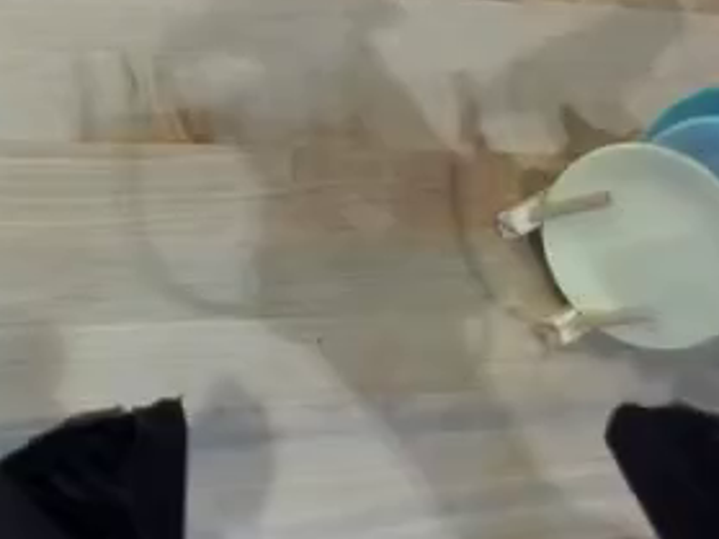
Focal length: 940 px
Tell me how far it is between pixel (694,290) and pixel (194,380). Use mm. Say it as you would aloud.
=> two hundred fifty-eight millimetres
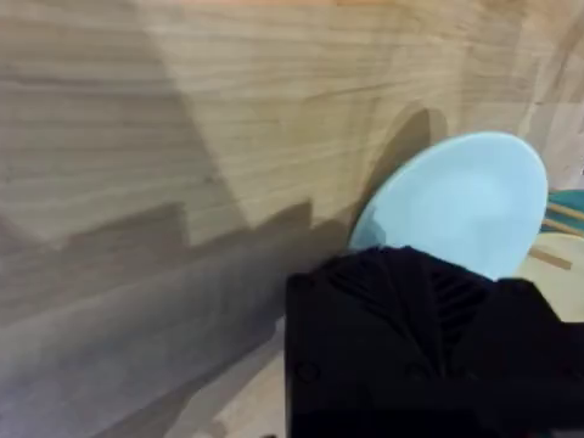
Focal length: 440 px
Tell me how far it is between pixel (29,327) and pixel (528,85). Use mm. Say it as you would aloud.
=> three hundred sixty-four millimetres
